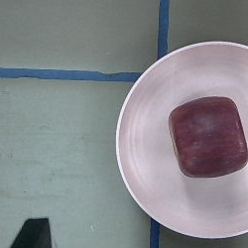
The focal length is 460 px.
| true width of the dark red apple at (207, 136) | 61 millimetres |
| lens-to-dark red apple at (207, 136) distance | 396 millimetres |
